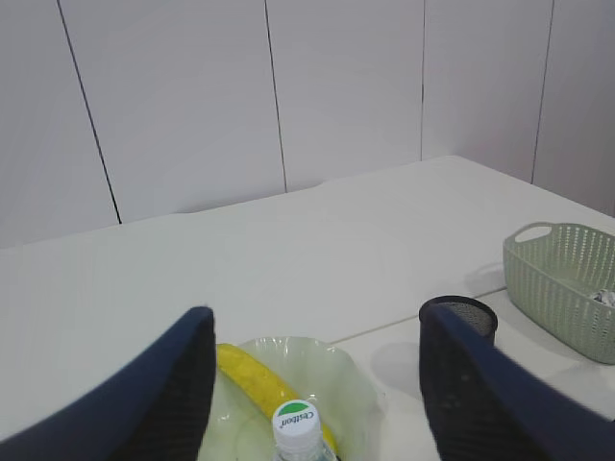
[request] how about the banana at pixel [263, 386], up or down from the gripper axis in the gripper cam?
[reply] Camera frame says down.
[request] how far are the fingertips from the bottle at pixel [298, 432]?
[reply] About 22.1 centimeters from the bottle at pixel [298, 432].
[request] What direction, left or right, puts the gripper in line with the banana at pixel [263, 386]?
[reply] Left, I think.
[request] How far away from the viewer does the banana at pixel [263, 386] sit?
[reply] Somewhere near 53.2 centimeters.
